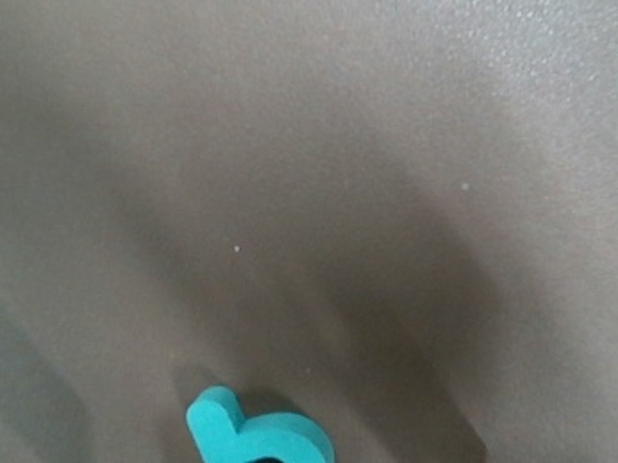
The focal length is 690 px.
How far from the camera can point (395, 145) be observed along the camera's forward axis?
0.448ft

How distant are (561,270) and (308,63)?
0.065 meters

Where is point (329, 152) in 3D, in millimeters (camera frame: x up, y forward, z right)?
(16, 139, 4)

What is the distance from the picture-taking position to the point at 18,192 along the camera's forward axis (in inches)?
5.87

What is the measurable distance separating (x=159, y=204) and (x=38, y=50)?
3.9 centimetres

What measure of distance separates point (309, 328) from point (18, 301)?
2.55 inches

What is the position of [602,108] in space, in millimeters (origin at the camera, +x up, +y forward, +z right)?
(24, 130, 56)

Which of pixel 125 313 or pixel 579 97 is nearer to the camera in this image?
pixel 579 97

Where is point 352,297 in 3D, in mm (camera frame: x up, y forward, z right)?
(-14, 144, 9)

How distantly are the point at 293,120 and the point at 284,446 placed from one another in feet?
0.223

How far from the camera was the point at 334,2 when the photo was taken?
13.2 centimetres

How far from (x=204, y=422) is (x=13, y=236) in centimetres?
5.8

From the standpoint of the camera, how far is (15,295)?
0.507ft

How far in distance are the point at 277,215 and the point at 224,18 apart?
0.040 m

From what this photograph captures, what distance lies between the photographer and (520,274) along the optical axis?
0.455 ft

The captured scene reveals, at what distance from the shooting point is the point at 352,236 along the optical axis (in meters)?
0.142

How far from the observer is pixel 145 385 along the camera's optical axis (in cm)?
15.5

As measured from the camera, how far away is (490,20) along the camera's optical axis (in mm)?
129

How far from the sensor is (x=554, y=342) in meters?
0.141
